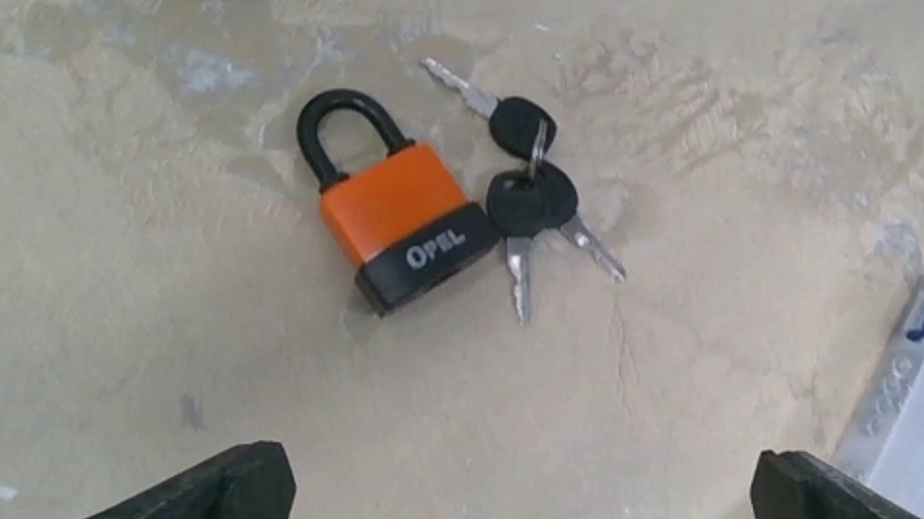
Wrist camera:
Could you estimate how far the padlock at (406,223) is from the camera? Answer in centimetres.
26.1
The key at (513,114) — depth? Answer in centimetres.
30.0
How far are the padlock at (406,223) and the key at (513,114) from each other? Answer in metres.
0.067
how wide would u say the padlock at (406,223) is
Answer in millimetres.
42
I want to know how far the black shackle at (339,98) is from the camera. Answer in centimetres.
27.1
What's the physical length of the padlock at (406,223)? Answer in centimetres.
7.4
